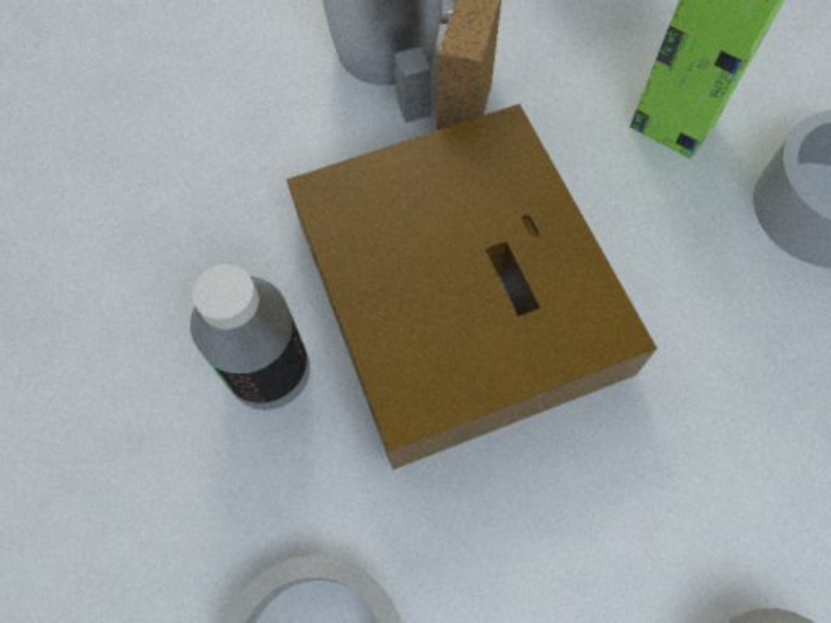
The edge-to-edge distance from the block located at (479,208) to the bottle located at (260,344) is 24 millimetres.
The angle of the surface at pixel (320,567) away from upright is 90°.
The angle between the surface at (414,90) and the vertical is 0°.
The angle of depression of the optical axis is 66°.
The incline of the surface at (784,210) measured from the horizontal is 90°.
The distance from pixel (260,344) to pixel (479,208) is 165 millimetres.
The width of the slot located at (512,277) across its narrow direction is 14 millimetres.
